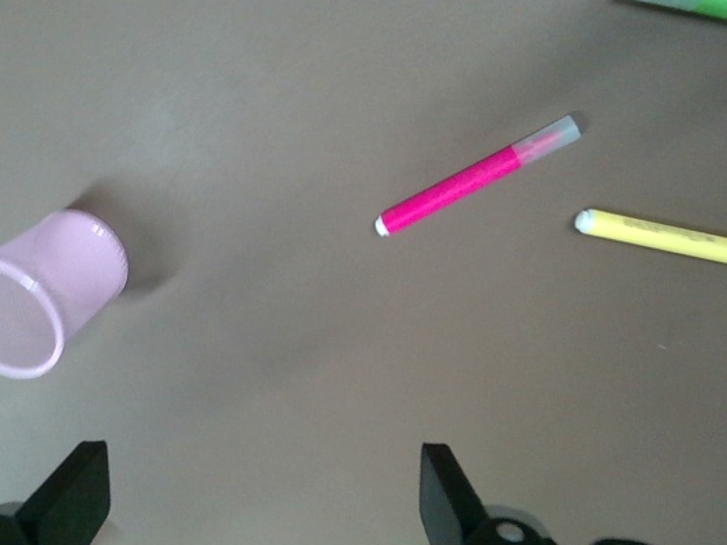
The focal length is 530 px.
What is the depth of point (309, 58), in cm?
32.8
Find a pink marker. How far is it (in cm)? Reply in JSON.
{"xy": [562, 133], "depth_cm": 31.4}
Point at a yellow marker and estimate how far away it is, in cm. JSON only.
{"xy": [592, 221], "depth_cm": 32.8}
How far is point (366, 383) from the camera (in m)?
0.430
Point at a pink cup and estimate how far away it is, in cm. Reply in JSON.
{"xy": [12, 303], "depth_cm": 40.3}
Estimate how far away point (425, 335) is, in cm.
40.0
